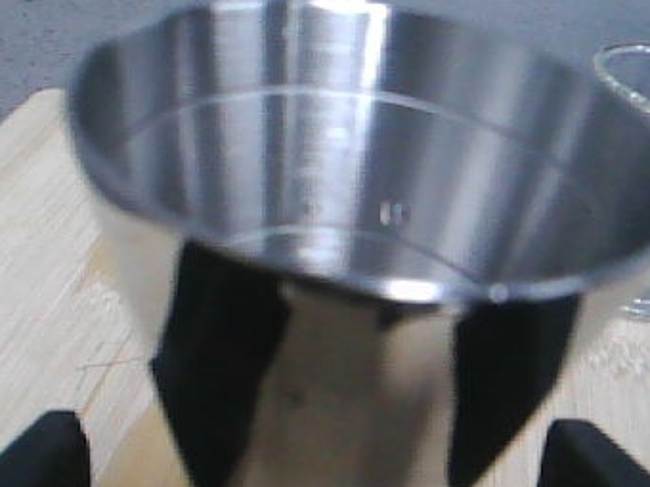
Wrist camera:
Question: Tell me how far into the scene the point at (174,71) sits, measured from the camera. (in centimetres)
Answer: 8.0 centimetres

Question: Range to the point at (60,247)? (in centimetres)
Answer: 24.6 centimetres

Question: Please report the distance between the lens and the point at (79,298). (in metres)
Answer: 0.230 metres

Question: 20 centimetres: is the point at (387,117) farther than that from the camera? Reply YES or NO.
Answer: NO

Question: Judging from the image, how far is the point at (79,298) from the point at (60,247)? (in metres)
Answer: 0.023 metres

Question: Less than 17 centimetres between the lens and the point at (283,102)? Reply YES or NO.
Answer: YES

